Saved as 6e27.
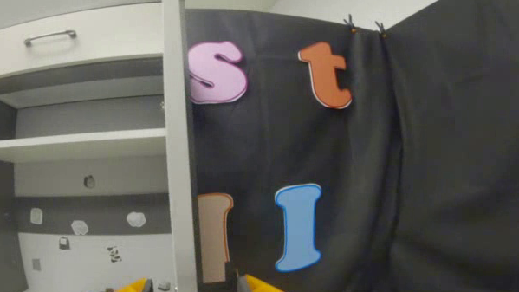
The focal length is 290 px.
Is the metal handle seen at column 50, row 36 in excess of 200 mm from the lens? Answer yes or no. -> Yes.
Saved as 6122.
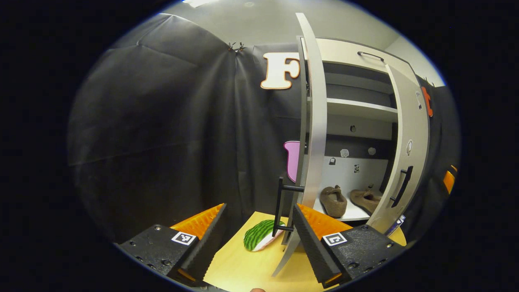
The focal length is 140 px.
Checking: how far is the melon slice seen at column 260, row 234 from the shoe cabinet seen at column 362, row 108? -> 844 mm.
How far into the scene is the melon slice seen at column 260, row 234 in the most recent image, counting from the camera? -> 599 mm.
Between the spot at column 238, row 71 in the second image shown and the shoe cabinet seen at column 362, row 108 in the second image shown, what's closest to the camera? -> The shoe cabinet seen at column 362, row 108 in the second image shown.
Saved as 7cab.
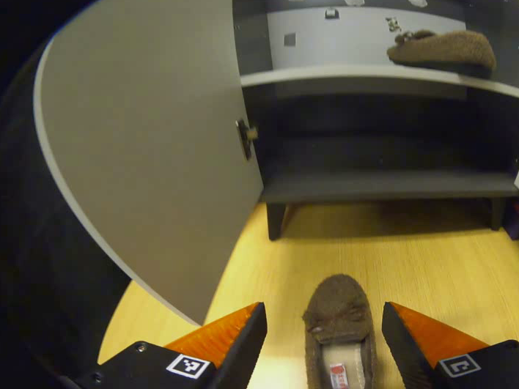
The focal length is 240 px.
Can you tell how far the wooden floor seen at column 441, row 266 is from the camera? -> 284 mm.
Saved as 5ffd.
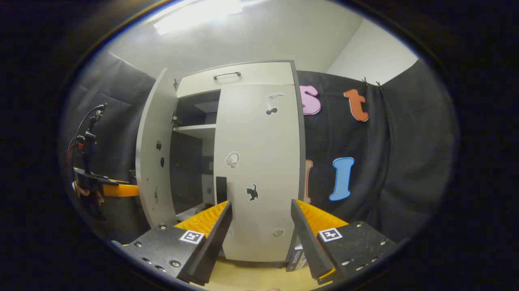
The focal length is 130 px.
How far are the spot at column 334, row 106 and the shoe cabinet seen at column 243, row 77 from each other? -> 600 mm.
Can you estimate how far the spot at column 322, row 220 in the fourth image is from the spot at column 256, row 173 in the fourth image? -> 297 mm.
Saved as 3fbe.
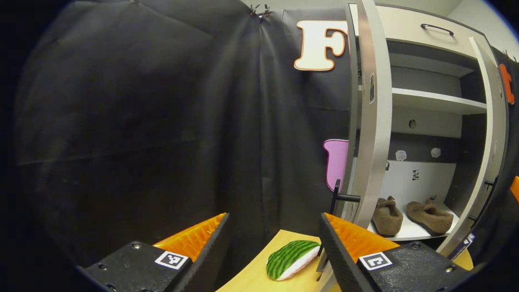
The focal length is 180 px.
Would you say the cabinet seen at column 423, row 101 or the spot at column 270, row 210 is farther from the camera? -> The spot at column 270, row 210.
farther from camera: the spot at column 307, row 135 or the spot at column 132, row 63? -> The spot at column 307, row 135.
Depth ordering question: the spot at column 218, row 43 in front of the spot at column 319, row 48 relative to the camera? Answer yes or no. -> Yes.
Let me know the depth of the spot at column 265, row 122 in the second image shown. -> 792 mm.
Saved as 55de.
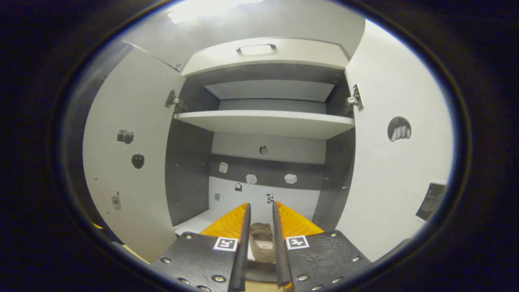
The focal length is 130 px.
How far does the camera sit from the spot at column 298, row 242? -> 60 mm.
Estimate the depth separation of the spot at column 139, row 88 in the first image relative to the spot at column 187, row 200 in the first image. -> 434 mm.
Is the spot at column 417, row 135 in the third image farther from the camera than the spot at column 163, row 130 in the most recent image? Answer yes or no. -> Yes.
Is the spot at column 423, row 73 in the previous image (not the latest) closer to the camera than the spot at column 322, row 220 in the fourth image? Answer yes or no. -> No.
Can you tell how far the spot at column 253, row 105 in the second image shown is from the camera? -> 790 mm.
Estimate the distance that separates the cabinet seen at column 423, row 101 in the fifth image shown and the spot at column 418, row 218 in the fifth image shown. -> 433 mm.
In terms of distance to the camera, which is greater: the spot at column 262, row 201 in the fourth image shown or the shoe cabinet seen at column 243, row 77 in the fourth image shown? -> The shoe cabinet seen at column 243, row 77 in the fourth image shown.
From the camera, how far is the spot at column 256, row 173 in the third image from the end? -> 380 mm.
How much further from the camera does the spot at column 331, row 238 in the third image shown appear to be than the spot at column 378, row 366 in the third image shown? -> 231 mm.
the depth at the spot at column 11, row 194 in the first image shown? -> 530 mm.
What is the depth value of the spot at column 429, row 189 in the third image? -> 290 mm.
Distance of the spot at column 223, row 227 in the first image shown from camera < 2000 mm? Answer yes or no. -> Yes.
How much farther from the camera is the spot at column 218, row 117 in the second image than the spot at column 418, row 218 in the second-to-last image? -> 307 mm.
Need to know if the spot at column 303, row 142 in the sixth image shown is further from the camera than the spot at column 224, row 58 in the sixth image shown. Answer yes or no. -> Yes.
